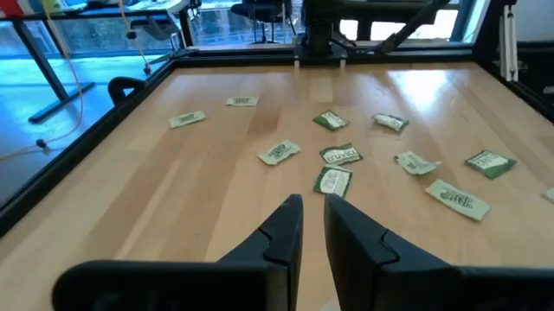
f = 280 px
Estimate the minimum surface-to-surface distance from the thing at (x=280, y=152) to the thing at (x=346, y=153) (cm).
2.9 centimeters.

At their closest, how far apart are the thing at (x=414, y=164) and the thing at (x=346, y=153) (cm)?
4.3 centimeters.

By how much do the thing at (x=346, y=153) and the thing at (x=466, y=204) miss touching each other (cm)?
8.9 centimeters.

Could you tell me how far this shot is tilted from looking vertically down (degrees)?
53°.

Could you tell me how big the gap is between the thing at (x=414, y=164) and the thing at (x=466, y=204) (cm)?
1.8 centimeters.

